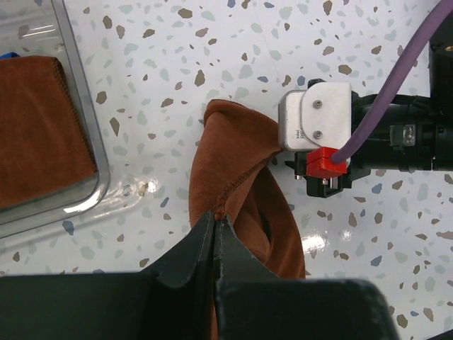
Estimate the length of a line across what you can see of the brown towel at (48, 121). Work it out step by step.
Physical span ≈ 17.4 cm
Opposite edges: (48, 57), (48, 193)
Apparent span = 193 - 57 = 136 px
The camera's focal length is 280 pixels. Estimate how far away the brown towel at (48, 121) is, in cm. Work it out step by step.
Depth = focal length · physical span / apparent span = 280 · 17.4 / 136 = 35.8 cm
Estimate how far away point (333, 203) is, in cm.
39.2
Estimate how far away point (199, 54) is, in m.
0.400
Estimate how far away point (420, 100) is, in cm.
20.5
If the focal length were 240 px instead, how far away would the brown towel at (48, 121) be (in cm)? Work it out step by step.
Depth = focal length · physical span / apparent span = 240 · 17.4 / 136 = 30.7 cm
